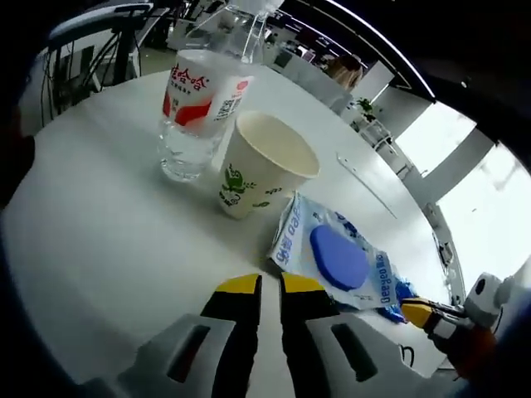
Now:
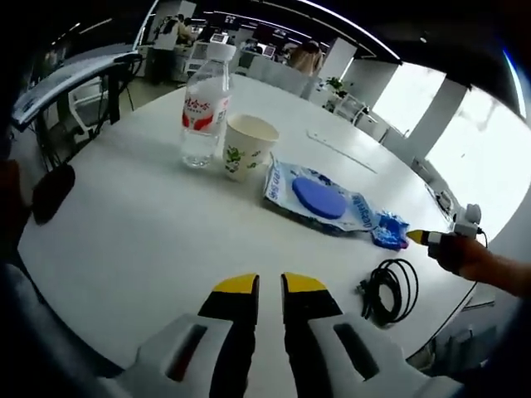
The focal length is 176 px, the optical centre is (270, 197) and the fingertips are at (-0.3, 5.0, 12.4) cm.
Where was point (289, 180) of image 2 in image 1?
[309, 227]
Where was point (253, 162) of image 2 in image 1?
[265, 200]
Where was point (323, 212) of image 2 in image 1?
[341, 282]
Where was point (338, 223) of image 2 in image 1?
[354, 298]
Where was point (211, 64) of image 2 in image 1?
[233, 15]
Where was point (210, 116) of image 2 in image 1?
[206, 104]
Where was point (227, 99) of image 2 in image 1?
[246, 81]
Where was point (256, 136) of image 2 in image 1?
[284, 165]
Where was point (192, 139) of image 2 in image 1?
[175, 138]
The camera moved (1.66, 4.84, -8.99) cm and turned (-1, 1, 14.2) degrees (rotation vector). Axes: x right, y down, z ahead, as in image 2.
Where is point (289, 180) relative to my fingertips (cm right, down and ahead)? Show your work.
Match in image 1: (309, 227)
Lens distortion: small
Without the rotation = (309, 227) rotated by (1, -1, -14.2) degrees = (311, 214)
Shift in y = 214 - 180 = 34 px
Pixels from centre = 214 - 197 = 17 px
Depth = (focal length * move down - pixels from centre * move ahead) / shift = (176 * 4.84 - 17 * (-8.99)) / 34 = (851.84 - (-152.83)) / 34 = 1004.67 / 34 = 29.5 cm
Right of the camera = (x - centre x) * depth / focal length = (289 - 270) * 29.5 / 176 = 3.2 cm
Down from the camera = (y - centre y) * depth / focal length = (180 - 197) * 29.5 / 176 = -2.8 cm
Offset = (right, down, depth) - fingertips = (3.2, -2.8, 29.5) - (-0.3, 5.0, 12.4) = (3.5, -7.8, 17.1) cm
Is that point where the fingertips would close? no
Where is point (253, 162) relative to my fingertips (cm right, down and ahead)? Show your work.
Match in image 1: (265, 200)
Lens distortion: small
Without the rotation = (265, 200) rotated by (1, -1, -14.2) degrees = (262, 198)
Shift in y = 198 - 162 = 36 px
Pixels from centre = 198 - 197 = 1 px
Depth = (focal length * move down - pixels from centre * move ahead) / shift = (176 * 4.84 - 1 * (-8.99)) / 36 = (851.84 - (-8.99)) / 36 = 860.83 / 36 = 23.9 cm
Right of the camera ~ -2.4 cm
Down from the camera ~ -4.9 cm
Offset = (right, down, depth) - fingertips = (-2.4, -4.9, 23.9) - (-0.3, 5.0, 12.4) = (-2.1, -9.9, 11.5) cm
Is that point where the fingertips would close? no
